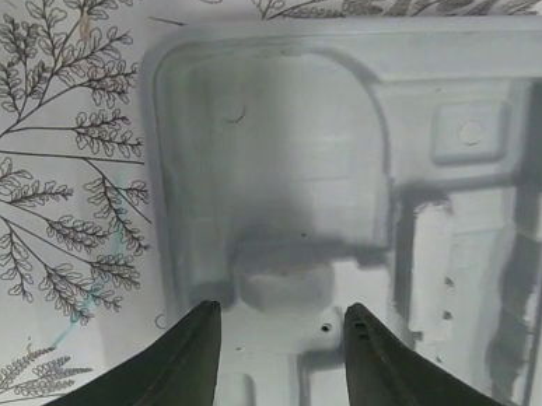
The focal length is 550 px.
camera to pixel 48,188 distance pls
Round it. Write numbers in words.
six inches
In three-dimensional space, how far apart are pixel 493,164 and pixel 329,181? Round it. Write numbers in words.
two inches
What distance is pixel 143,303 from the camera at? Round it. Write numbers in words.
seven inches
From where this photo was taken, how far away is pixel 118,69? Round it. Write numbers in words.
six inches
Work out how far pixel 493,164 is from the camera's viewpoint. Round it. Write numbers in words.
seven inches
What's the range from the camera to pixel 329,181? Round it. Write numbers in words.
seven inches
